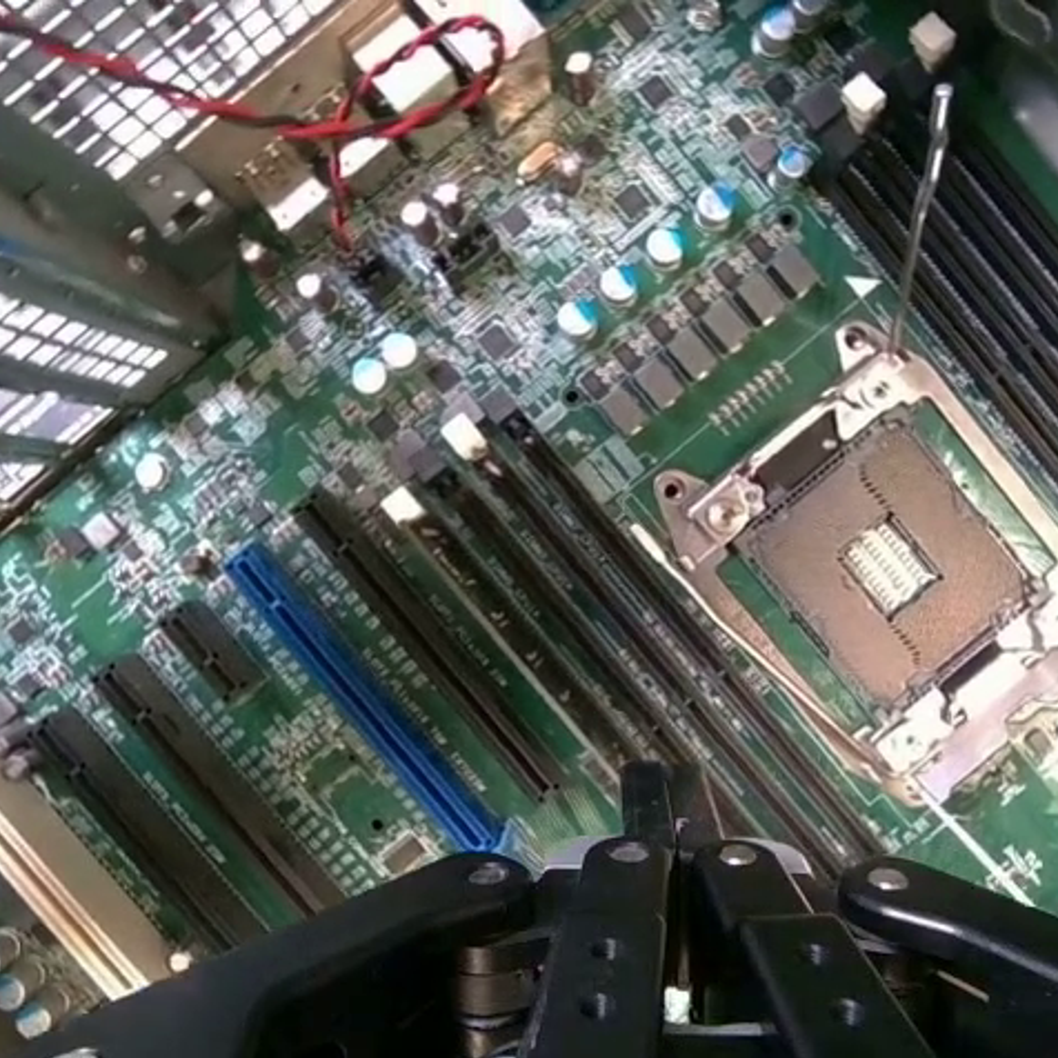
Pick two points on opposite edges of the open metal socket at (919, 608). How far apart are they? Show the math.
True size ≈ 8.3 cm
Opposite edges: (778, 434), (1005, 713)
Size in pixels = sqrt((1005 - 778)^2 + (713 - 434)^2) = 360 px
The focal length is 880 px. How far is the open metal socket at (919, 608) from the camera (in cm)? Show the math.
Depth = focal length * true size / size in pixels = 880 * 8.3 / 360 = 20.3 cm
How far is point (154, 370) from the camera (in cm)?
19.7
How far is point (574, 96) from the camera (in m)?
0.203
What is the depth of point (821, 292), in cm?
20.8
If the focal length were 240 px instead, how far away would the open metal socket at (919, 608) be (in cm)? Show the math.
Depth = focal length * true size / size in pixels = 240 * 8.3 / 360 = 5.5 cm
